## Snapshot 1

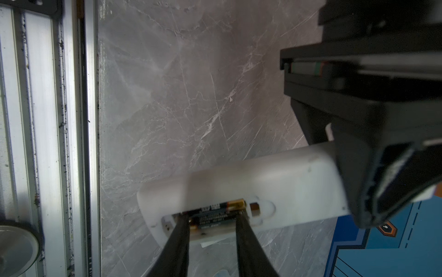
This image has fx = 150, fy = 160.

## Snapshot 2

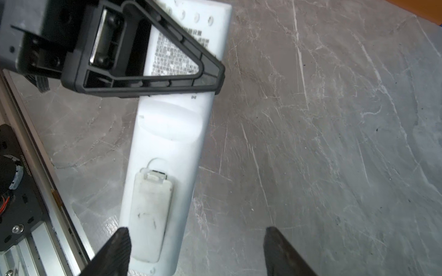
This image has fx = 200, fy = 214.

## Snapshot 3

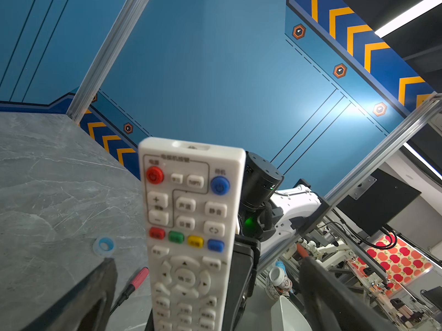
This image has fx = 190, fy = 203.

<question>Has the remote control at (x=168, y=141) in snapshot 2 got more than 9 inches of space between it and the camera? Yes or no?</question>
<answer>No.</answer>
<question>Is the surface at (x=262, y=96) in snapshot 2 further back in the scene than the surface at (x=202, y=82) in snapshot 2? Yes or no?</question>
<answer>Yes.</answer>
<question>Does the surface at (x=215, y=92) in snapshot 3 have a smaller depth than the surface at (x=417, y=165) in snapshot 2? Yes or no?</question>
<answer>No.</answer>
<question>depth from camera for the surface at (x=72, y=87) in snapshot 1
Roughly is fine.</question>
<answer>Approximately 7 inches.</answer>
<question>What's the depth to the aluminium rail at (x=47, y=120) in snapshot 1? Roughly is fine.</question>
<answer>Approximately 7 inches.</answer>
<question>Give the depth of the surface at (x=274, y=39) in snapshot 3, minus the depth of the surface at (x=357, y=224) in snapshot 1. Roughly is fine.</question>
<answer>23 inches.</answer>
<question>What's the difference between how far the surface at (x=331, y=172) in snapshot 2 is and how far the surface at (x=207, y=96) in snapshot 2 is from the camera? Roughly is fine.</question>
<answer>Approximately 8 inches.</answer>
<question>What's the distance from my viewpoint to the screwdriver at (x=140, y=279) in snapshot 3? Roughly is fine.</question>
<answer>Approximately 17 inches.</answer>
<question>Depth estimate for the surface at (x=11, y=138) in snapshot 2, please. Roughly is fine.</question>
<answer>Approximately 13 inches.</answer>
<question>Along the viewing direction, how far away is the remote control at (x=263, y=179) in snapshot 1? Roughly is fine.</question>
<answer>Approximately 3 inches.</answer>
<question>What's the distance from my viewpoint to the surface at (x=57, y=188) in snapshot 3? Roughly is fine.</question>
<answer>Approximately 18 inches.</answer>
